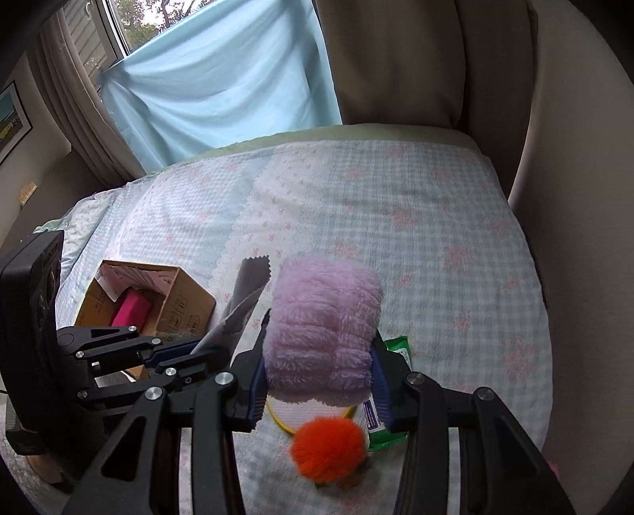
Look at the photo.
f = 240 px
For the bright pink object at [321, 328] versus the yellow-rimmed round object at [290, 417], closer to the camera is the bright pink object.
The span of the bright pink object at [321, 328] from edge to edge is 0.043 meters.
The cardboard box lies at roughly 0.301 meters from the camera.
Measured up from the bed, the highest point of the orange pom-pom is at 0.065 meters.
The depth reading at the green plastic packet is 0.196 meters.
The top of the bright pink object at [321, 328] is 0.207 meters above the bed.
